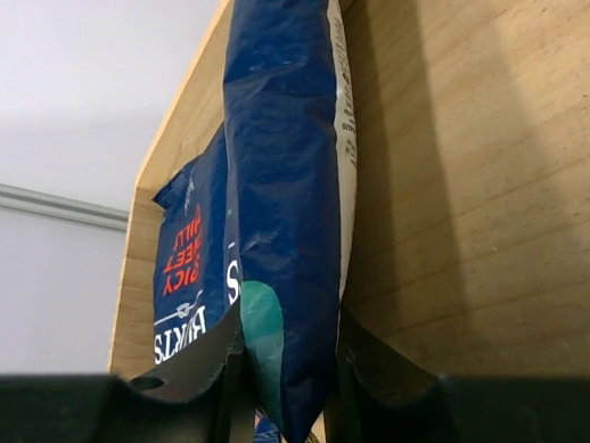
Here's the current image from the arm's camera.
(1) Distance from camera to the spot at pixel (366,385): does it exceed 0.098 m?
Solution: no
(2) Along the viewing direction, how far away is the spot at pixel (189,278), in meters?
Solution: 0.268
(3) quick check: the spot at pixel (147,386) or the spot at pixel (195,259) closer to cam?
Solution: spot at pixel (147,386)
(4) So which is further, the spot at pixel (215,186) or the spot at pixel (388,337)?
Solution: spot at pixel (215,186)
(5) what depth is the spot at pixel (538,88) at
Measure in meters.
Solution: 0.118
(6) How far is the spot at pixel (215,186) away from the spot at pixel (366,385), in meters?
Solution: 0.187
